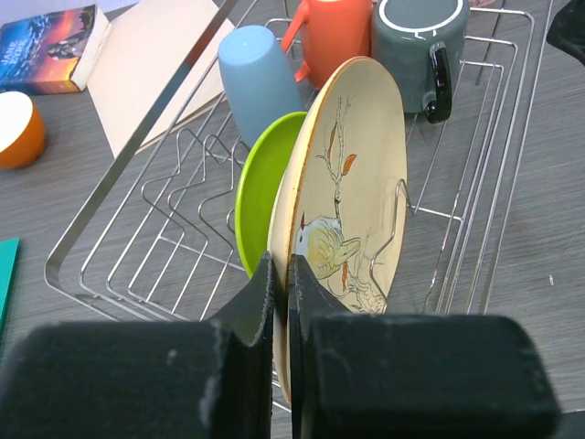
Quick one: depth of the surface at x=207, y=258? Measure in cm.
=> approx. 37.5 centimetres
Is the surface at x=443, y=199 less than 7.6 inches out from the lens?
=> no
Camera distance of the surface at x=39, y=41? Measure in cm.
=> approx. 58.1 centimetres
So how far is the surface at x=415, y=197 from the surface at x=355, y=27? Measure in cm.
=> approx. 17.2 centimetres
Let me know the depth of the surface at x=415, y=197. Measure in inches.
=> approx. 14.1 inches
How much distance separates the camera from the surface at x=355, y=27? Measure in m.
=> approx. 0.338 metres
